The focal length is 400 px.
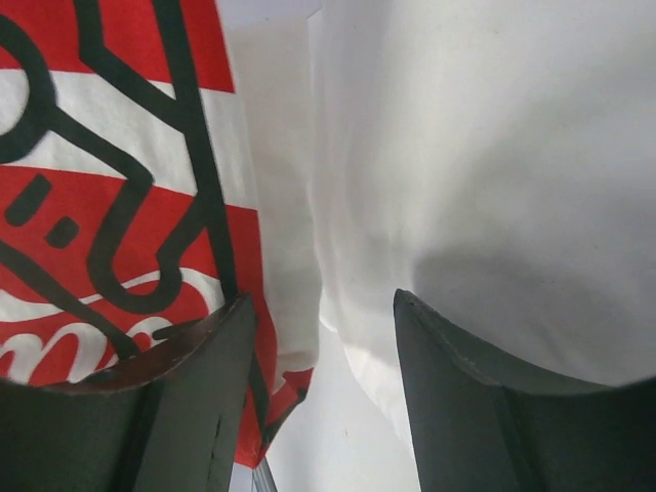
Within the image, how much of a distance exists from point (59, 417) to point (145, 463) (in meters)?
0.022

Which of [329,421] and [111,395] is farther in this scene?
[329,421]

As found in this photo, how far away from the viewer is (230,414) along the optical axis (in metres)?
0.109

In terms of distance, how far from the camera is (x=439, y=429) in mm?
90

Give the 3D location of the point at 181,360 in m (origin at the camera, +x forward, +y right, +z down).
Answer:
(0.082, -0.029, 0.023)

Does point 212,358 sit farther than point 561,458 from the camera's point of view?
Yes

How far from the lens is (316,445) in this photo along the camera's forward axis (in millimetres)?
471

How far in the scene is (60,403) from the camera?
0.143 ft

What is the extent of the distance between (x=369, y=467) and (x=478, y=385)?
1.101 feet

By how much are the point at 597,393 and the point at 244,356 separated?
102mm

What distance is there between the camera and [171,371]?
0.073 meters

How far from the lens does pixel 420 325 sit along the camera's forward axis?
10.8 cm

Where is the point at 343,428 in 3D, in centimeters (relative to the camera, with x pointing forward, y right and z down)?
(40.1, 2.0, 18.2)

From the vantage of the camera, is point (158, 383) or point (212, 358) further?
point (212, 358)

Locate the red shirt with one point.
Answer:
(103, 205)

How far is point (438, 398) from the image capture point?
9.2 centimetres

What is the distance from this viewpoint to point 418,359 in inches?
4.32

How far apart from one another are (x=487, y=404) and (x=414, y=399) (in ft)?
0.184
